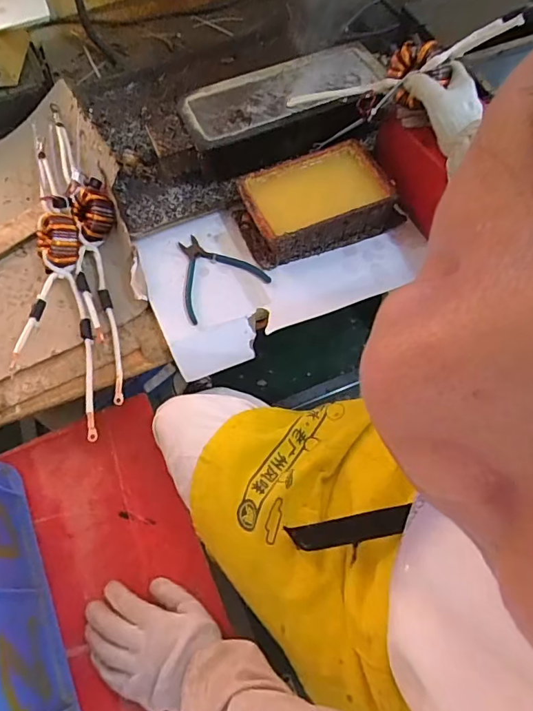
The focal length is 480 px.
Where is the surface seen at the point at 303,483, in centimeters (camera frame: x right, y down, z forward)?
(4.0, 13.8, 55.3)

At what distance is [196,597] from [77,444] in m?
0.248

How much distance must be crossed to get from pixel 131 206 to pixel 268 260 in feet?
0.834

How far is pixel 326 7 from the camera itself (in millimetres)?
999

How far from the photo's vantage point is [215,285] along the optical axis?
27.20 inches

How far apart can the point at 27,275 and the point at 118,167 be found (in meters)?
0.223

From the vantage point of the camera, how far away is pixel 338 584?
50.0cm

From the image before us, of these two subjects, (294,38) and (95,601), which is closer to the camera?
(95,601)

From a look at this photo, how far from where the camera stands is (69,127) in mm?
795

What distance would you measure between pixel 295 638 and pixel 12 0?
1077mm

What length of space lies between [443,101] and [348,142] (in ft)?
0.542

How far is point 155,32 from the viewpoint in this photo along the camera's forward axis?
38.71 inches

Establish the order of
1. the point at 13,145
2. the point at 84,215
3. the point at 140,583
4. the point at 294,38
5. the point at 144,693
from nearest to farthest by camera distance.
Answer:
the point at 144,693
the point at 140,583
the point at 84,215
the point at 13,145
the point at 294,38

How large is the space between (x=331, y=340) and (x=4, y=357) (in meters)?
0.960

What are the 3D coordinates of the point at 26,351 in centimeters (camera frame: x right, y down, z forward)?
(-33.5, -0.7, 66.9)

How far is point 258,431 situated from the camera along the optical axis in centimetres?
59.3

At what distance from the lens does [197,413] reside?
0.621m

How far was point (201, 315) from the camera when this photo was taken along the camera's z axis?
670mm

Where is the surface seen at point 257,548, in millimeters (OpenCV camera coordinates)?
(-10, 200, 532)

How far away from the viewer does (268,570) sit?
52.3cm

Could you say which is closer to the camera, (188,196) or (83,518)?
(83,518)

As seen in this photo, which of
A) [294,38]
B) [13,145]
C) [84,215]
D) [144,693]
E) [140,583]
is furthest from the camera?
[294,38]

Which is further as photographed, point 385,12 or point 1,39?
point 385,12
